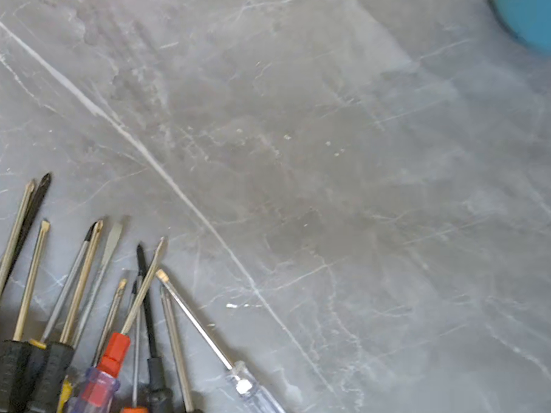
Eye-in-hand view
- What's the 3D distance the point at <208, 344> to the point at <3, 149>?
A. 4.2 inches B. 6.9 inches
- B
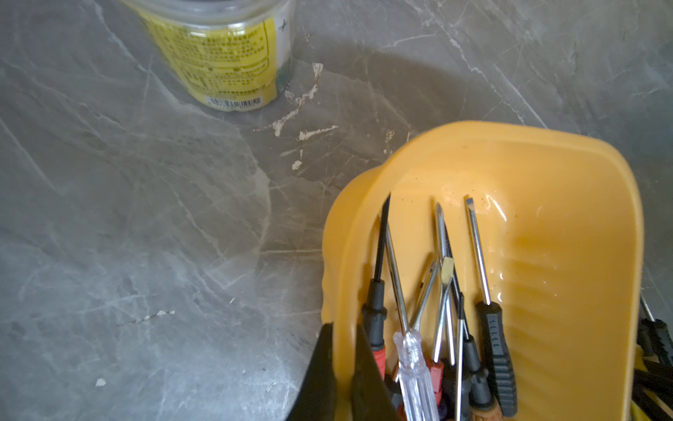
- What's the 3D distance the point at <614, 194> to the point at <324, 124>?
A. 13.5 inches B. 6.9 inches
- B
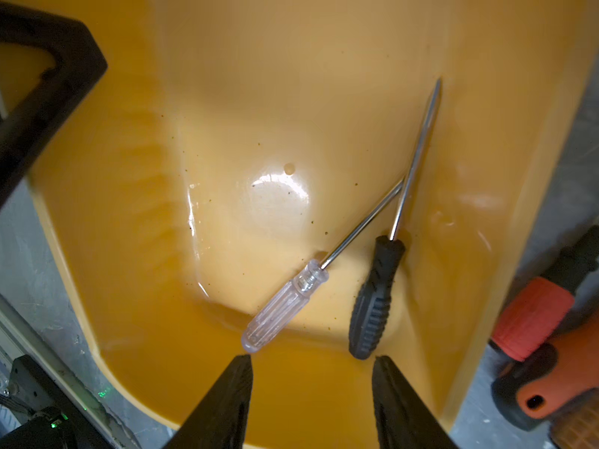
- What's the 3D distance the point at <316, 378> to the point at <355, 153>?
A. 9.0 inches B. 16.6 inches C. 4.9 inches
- C
